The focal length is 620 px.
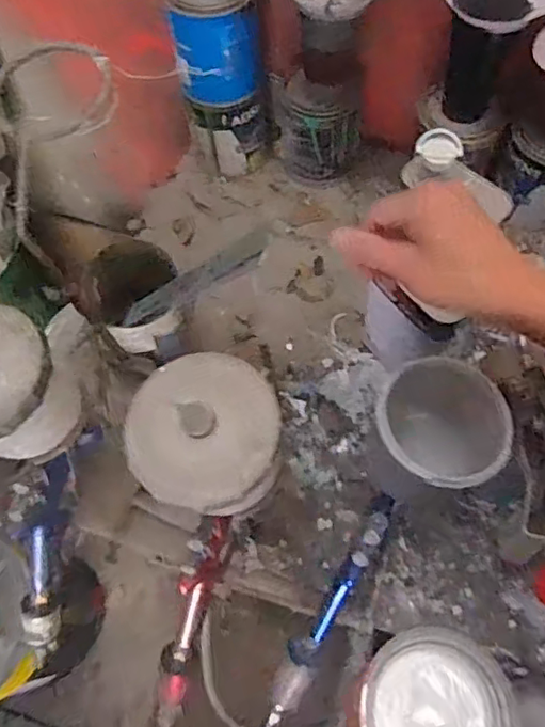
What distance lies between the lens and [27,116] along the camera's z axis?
1.066 m

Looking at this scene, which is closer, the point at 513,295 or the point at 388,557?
the point at 513,295

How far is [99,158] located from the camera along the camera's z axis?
3.795ft

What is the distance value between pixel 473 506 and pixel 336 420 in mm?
166

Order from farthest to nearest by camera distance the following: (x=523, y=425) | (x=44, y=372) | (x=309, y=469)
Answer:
1. (x=309, y=469)
2. (x=523, y=425)
3. (x=44, y=372)

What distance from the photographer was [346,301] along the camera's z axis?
0.761 metres

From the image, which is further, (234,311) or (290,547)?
(234,311)

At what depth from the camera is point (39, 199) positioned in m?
1.234

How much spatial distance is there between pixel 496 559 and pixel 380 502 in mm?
170

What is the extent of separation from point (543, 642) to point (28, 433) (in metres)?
0.504

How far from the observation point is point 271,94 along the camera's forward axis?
0.824 m

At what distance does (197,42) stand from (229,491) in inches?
20.87

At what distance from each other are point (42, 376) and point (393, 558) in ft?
1.303

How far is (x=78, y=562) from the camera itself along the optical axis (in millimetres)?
1362

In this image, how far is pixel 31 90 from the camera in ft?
3.420

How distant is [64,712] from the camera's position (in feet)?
4.363

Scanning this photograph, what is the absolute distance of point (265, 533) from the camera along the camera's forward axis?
2.171ft

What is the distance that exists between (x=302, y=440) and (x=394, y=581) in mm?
170

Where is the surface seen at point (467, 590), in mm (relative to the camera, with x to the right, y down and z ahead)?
(194, 222, 630)

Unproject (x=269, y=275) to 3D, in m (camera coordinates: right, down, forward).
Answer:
(-0.003, -0.114, 0.781)

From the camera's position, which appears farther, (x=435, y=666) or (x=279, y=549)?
(x=279, y=549)

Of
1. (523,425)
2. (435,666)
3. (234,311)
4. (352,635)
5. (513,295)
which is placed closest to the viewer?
(513,295)

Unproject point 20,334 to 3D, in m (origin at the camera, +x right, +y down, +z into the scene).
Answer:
(-0.178, -0.022, 0.445)
